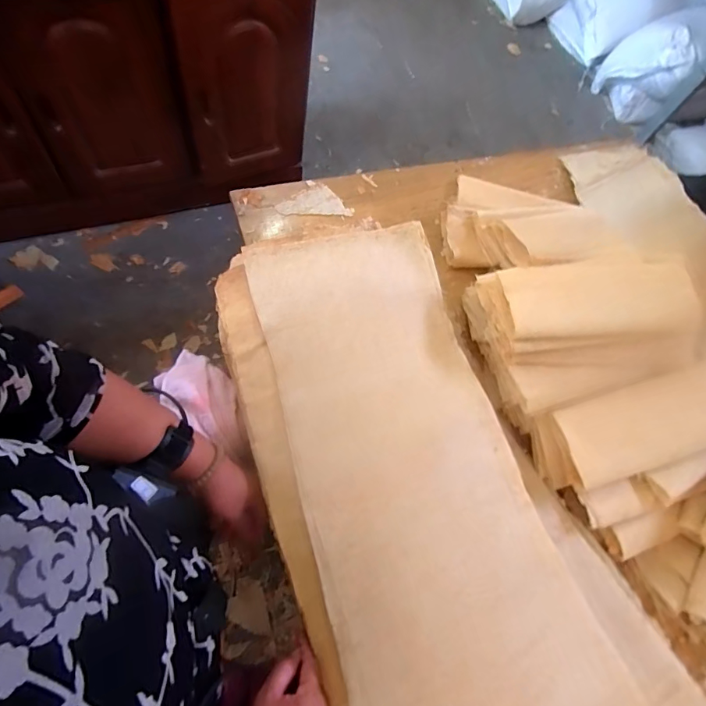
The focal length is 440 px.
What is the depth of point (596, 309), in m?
0.607
